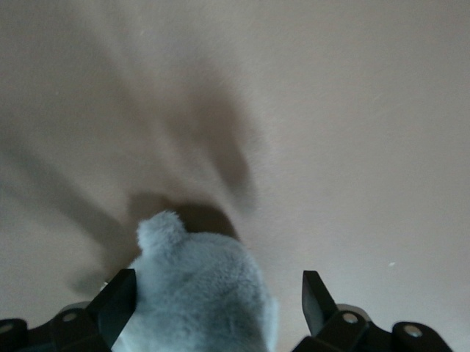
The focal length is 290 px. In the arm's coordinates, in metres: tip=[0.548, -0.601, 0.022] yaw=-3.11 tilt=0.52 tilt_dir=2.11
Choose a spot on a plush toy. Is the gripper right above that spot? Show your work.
Plush toy: at (202, 293)
Going straight down, the gripper lands at: (210, 253)
Offset right in the picture ≈ -0.011 m
Offset up in the picture ≈ 0.021 m (measured in the arm's xy plane; from this camera angle, the point appears below the landing spot)
Picture right, in the arm's axes = (cos(yaw), sin(yaw)) = (cos(-3.11), sin(-3.11)) = (-1.000, -0.032)
Picture up, in the arm's axes = (-sin(yaw), cos(yaw)) = (0.032, -1.000)
Move = offset right × picture right + offset up × picture up = -0.011 × (-1.000, -0.032) + 0.021 × (0.032, -1.000) = (0.012, -0.021) m
New position = tip + move = (0.548, -0.601) + (0.012, -0.021) = (0.560, -0.622) m
Length of the move = √(0.012² + (-0.021)²) = 0.024 m
Lined up (within 0.02 m)? 0.024 ≥ 0.02, so no
